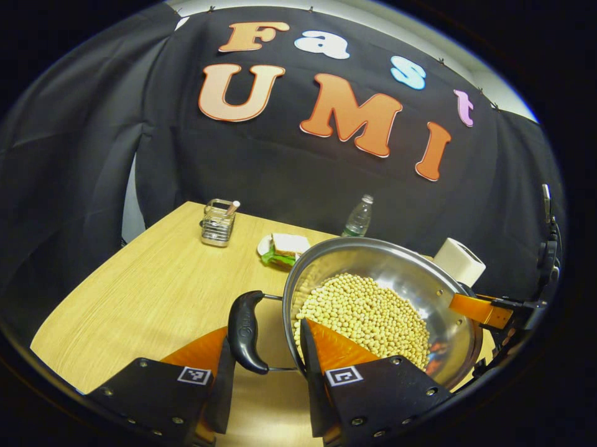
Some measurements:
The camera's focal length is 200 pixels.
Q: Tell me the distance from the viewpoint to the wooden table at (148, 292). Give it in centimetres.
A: 25.6
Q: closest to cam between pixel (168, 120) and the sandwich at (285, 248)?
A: sandwich at (285, 248)
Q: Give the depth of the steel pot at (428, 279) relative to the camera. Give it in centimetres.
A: 25.7
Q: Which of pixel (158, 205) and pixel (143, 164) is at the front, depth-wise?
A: pixel (143, 164)
